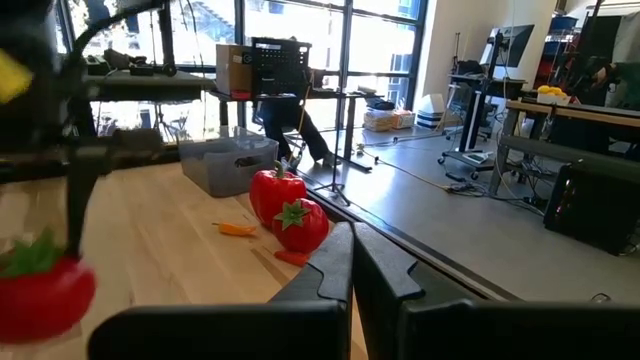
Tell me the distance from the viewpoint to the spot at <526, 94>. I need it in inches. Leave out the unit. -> 109.0
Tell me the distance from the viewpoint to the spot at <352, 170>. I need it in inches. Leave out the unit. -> 136.3
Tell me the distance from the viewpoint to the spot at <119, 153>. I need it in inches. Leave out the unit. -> 9.9
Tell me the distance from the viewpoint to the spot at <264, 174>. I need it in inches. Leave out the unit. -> 18.9
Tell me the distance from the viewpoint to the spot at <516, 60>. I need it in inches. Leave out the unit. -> 117.1
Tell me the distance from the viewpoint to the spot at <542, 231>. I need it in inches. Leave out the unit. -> 92.8
